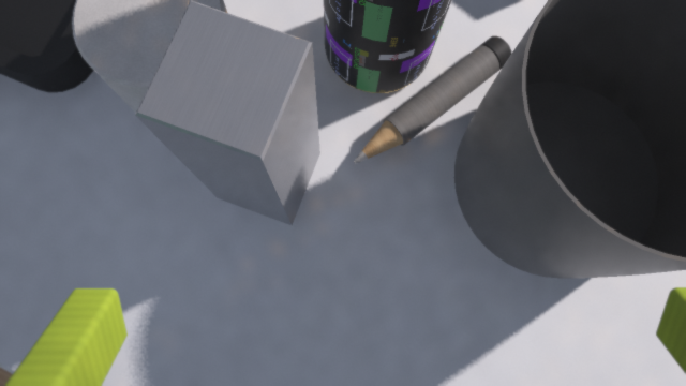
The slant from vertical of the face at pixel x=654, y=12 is 1°.
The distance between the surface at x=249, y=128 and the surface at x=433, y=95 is 12.7 cm.
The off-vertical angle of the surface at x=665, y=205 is 4°.
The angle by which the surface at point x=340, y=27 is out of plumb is 0°.
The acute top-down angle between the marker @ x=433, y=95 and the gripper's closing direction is 39°.
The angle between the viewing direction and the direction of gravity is 13°.
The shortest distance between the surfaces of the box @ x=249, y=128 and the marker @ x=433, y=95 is 1.7 cm.
